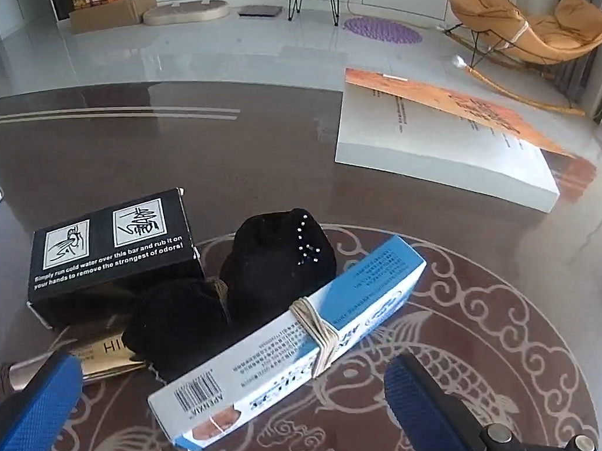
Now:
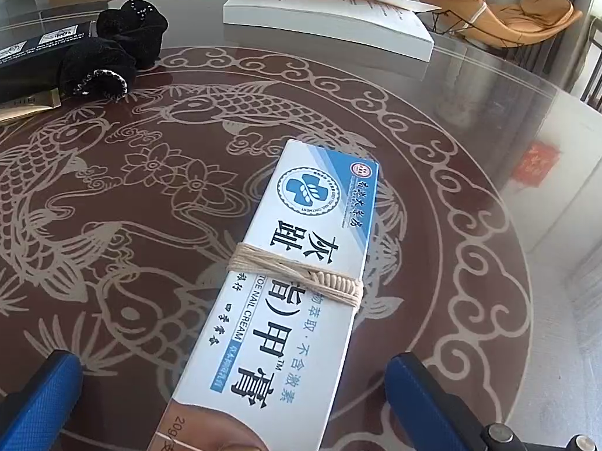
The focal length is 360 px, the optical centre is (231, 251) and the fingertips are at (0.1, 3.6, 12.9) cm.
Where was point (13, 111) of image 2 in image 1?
[106, 360]
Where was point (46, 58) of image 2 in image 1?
[128, 279]
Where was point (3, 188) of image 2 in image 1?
out of view
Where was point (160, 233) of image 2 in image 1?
out of view
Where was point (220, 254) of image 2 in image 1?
out of view
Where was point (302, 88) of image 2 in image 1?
[455, 323]
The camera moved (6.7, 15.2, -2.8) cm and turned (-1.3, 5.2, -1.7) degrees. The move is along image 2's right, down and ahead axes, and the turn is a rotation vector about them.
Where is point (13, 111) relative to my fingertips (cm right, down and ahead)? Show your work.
Same point in image 1: (106, 360)
Lens distortion: too large to triangulate
Depth by eye ~ 20.4 cm
Right of the camera ~ -15.2 cm
Down from the camera ~ -9.8 cm
From the fingertips = (right, down, depth) - fingertips = (-15.2, -9.8, 20.4) - (0.1, 3.6, 12.9) = (-15.3, -13.4, 7.5) cm
Between the fingers? no
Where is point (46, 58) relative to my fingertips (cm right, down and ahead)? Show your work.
Same point in image 1: (128, 279)
Lens distortion: too large to triangulate
Depth by eye ~ 20.8 cm
Right of the camera ~ -13.4 cm
Down from the camera ~ -14.1 cm
From the fingertips = (right, down, depth) - fingertips = (-13.4, -14.1, 20.8) - (0.1, 3.6, 12.9) = (-13.5, -17.7, 7.9) cm
Between the fingers? no
